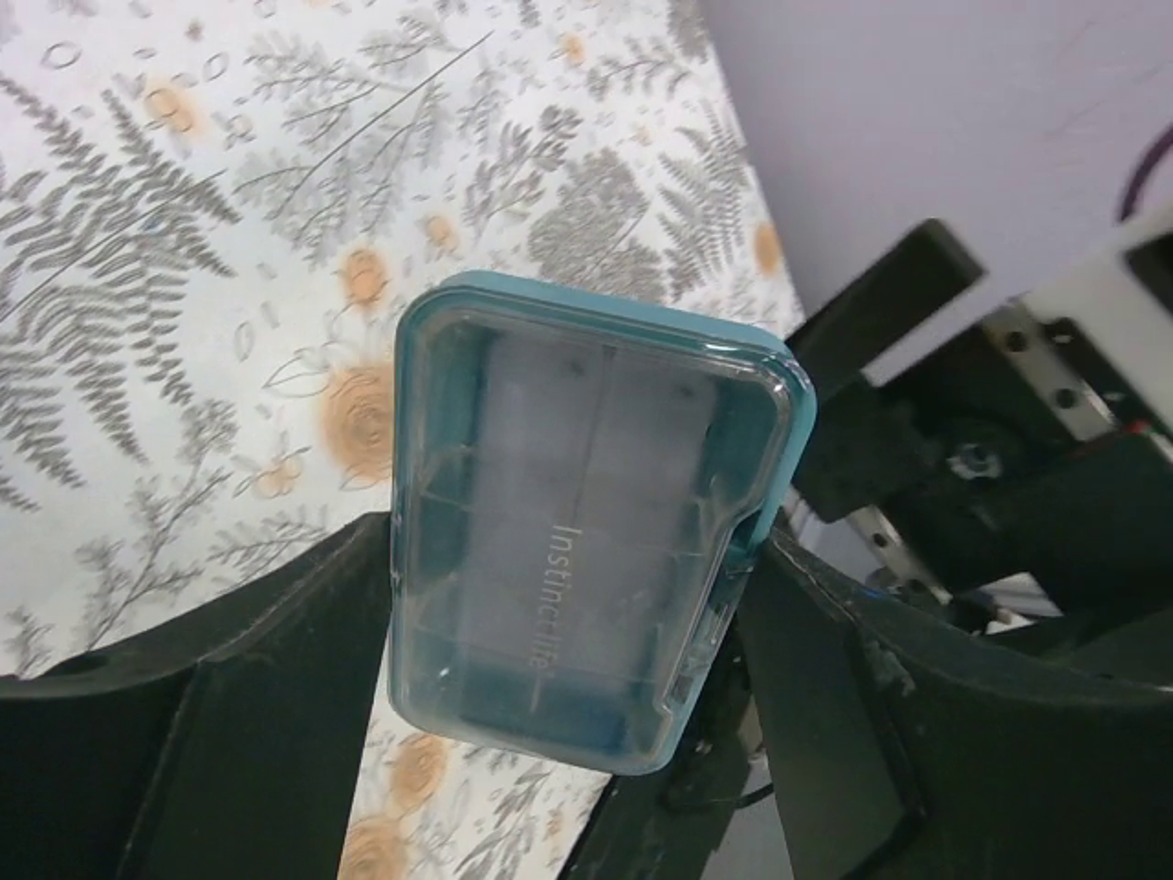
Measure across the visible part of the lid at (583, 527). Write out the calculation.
Actual size ≈ 6.4 cm
Edge pixels: (396, 487), (750, 564)
Apparent size = √((750 − 396)² + (564 − 487)²) = 362 px
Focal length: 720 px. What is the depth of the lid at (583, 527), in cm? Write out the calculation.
Distance = focal length × actual size / apparent size = 720 × 6.4 / 362 = 12.7 cm
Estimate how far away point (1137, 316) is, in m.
0.178
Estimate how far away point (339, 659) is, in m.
0.112
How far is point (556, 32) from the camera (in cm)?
36.2
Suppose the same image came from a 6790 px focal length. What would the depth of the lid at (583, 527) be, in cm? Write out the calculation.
Distance = focal length × actual size / apparent size = 6790 × 6.4 / 362 = 120.0 cm
